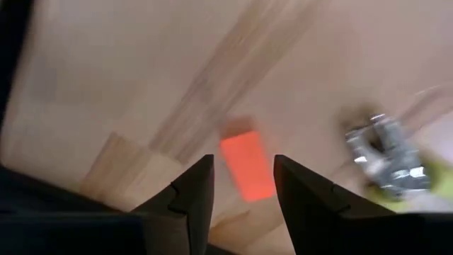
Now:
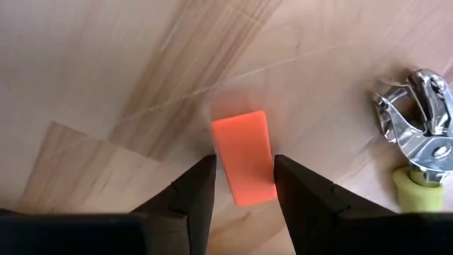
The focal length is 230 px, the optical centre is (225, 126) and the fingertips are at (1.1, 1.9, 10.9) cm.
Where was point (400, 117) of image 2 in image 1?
[365, 146]
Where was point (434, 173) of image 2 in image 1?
[394, 191]
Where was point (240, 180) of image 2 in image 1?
[244, 181]
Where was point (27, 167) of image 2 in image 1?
[90, 162]
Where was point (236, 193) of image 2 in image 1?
[240, 191]
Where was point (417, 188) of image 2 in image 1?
[385, 201]
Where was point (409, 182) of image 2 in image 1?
[377, 197]
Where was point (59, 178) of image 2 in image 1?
[110, 172]
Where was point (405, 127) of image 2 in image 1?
[368, 154]
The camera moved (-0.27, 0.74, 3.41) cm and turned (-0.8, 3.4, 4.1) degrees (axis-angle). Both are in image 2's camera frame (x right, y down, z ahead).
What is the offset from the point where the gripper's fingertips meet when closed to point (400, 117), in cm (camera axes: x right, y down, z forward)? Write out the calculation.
Match in image 1: (365, 146)
Lens distortion: small
With the camera's turn undone = (365, 146) rotated by (0.8, -3.4, -4.1) degrees = (348, 133)
Parallax in x = 348 - 400 = -52 px
Pixels from centre = 348 - 225 = 123 px
Depth = (focal length * move right - pixels from centre * move ahead) / parallax = (230 * (-0.27) - 123 * 3.41) / (-52) = (-62.1 - 419.43) / (-52) = -481.53 / (-52) = 9.3 cm
Right of the camera = (x - centre x) * depth / focal length = (400 - 225) * 9.3 / 230 = 7.1 cm
Down from the camera = (y - centre y) * depth / focal length = (117 - 126) * 9.3 / 230 = -0.4 cm
From the fingertips = (right, down, depth) - fingertips = (7.1, -0.4, 9.3) - (1.1, 1.9, 10.9) = (6.0, -2.3, -1.6) cm
Is that point where the fingertips would close? no
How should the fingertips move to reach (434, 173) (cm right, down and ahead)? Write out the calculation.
Match in image 1: (394, 191)
Lens distortion: small
With the camera's turn undone = (394, 191) rotated by (0.8, -3.4, -4.1) degrees = (377, 174)
Parallax in x = 377 - 434 = -57 px
Pixels from centre = 377 - 225 = 152 px
Depth = (focal length * move right - pixels from centre * move ahead) / parallax = (230 * (-0.27) - 152 * 3.41) / (-57) = (-62.1 - 518.32) / (-57) = -580.42 / (-57) = 10.2 cm
Right of the camera = (x - centre x) * depth / focal length = (434 - 225) * 10.2 / 230 = 9.3 cm
Down from the camera = (y - centre y) * depth / focal length = (173 - 126) * 10.2 / 230 = 2.1 cm
From the fingertips = (right, down, depth) - fingertips = (9.3, 2.1, 10.2) - (1.1, 1.9, 10.9) = (8.2, 0.2, -0.7) cm
Is that point where the fingertips would close? no
